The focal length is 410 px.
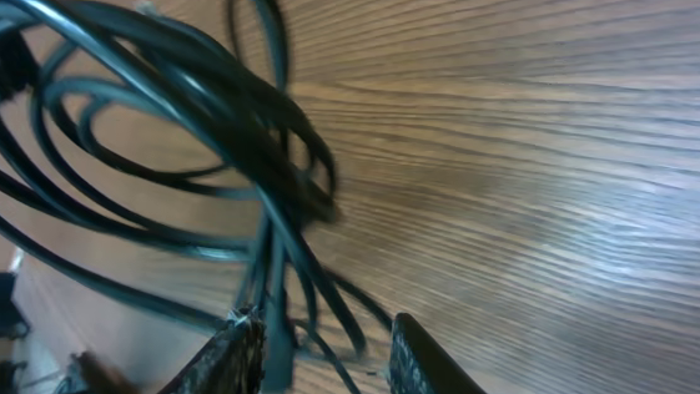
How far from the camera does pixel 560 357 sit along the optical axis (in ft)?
0.669

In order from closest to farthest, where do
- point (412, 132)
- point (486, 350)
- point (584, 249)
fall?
point (584, 249)
point (486, 350)
point (412, 132)

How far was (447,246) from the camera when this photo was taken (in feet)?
0.807

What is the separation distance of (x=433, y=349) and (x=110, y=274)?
1.830 feet

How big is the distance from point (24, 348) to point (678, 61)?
3.864m

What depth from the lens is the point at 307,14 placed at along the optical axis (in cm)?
34.8

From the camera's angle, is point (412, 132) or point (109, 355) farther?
point (109, 355)

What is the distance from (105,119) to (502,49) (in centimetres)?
59.9

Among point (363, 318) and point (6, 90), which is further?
point (363, 318)

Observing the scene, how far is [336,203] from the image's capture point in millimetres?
301

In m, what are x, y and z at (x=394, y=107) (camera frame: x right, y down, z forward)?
(0.031, -0.062, 0.281)

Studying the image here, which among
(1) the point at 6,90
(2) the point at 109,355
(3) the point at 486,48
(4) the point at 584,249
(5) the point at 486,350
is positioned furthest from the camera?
(2) the point at 109,355

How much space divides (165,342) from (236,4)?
36.6cm

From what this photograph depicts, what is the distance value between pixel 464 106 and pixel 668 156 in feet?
0.339

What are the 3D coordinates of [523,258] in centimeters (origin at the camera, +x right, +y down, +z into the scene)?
(9.2, 3.3, 22.0)

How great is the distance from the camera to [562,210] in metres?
0.211

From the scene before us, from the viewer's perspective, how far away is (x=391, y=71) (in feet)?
0.941

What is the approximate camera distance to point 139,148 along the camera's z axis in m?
0.517

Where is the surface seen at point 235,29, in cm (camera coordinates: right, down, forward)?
(-12.1, -17.7, 41.5)

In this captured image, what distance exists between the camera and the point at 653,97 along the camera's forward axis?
19.3 cm

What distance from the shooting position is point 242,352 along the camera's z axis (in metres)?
0.075

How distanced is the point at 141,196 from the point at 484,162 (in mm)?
426

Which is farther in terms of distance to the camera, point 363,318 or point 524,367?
point 363,318
